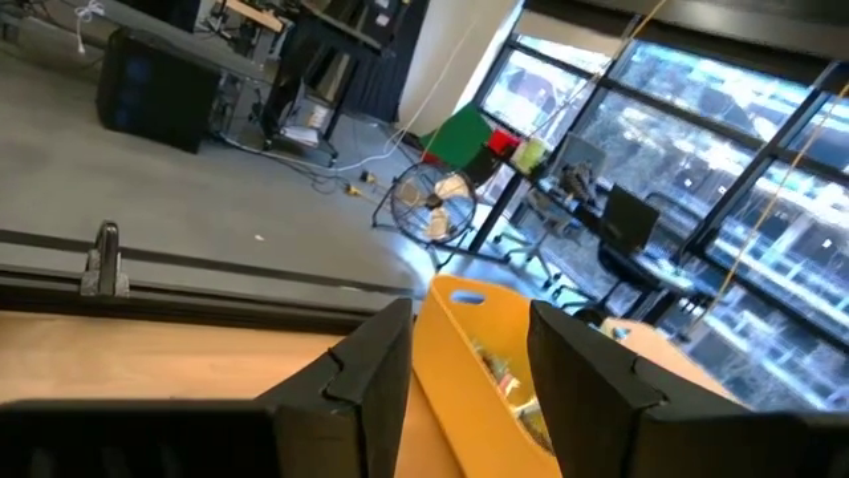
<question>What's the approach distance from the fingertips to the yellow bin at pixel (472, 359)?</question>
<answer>18.1 cm</answer>
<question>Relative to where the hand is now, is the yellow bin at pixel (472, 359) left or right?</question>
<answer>right</answer>
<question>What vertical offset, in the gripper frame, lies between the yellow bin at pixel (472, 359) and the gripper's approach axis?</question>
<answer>13.9 cm down</answer>
